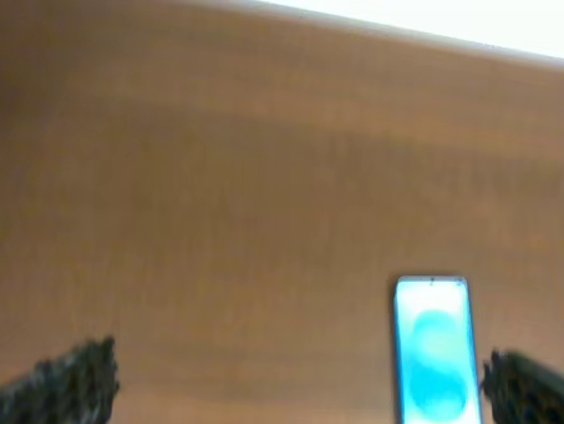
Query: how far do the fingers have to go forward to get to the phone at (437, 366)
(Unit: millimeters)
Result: About 209 millimeters along the axis.
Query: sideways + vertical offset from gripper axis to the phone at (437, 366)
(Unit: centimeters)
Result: Move 11.9 centimeters right and 21.1 centimeters down.
